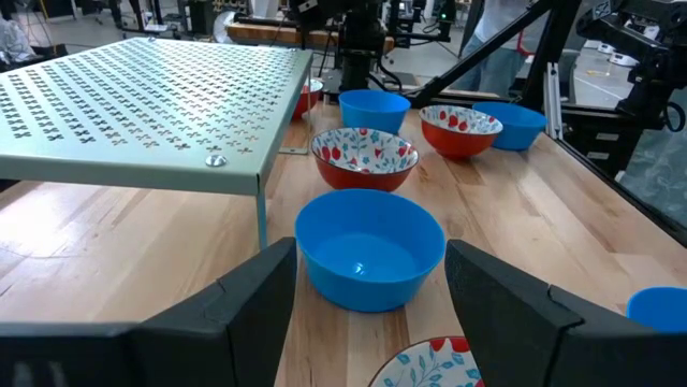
How far is the blue bowl near <368, 247> from my fingertips? Reply in plain English.
Answer:
Close to 22.2 cm.
